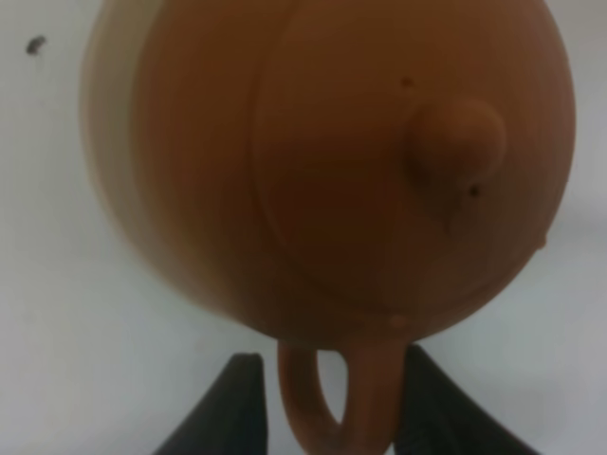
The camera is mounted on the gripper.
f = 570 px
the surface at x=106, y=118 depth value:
132mm
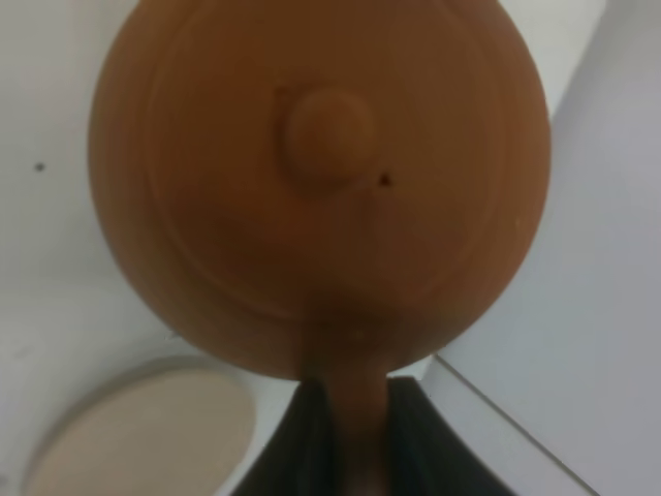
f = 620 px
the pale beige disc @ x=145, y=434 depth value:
277mm
